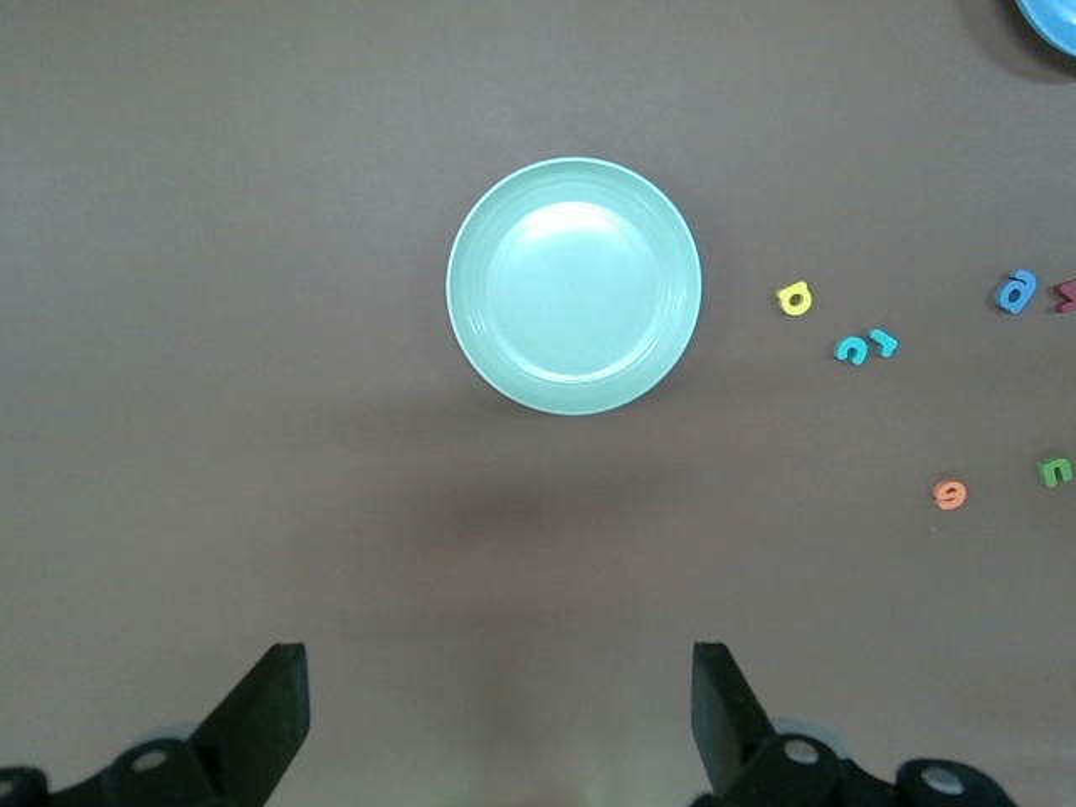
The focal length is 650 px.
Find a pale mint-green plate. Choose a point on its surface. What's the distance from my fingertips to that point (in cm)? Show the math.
Where the fingertips would meet: pixel (502, 657), depth ≈ 16.4 cm
Pale mint-green plate: pixel (574, 284), depth ≈ 52.3 cm
Forward = object depth − fingertip depth = 52.3 − 16.4 = 35.9 cm
Right of the fingertips ≈ 3.5 cm
Down from the fingertips ≈ -16.3 cm
Straight-line distance = √(forward² + right² + down²) = √(35.9² + 3.5² + (-16.3)²) = 39.6 cm
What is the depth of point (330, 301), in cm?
52.8
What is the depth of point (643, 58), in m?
0.49
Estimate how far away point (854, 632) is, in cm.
60.8
